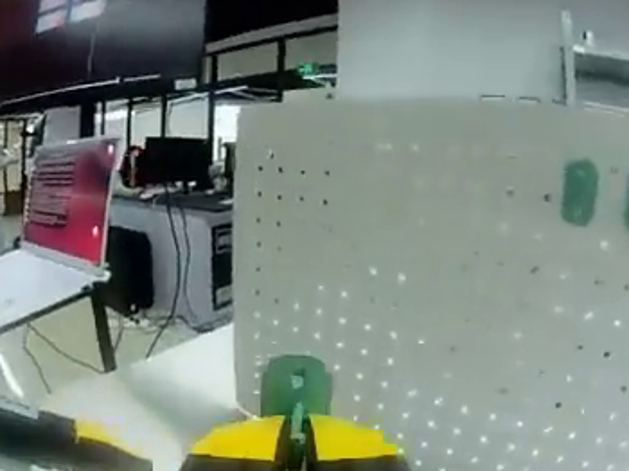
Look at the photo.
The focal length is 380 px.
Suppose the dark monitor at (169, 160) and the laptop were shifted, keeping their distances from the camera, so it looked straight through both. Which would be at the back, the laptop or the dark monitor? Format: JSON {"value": "the dark monitor"}
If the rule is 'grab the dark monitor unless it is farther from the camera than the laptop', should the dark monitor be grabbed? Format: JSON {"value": "no"}
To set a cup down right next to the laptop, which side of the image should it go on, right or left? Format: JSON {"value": "left"}
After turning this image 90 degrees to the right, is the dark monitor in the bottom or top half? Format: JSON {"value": "top"}
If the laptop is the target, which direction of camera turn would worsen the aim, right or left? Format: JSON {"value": "right"}
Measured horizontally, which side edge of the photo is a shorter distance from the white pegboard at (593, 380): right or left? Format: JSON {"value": "right"}
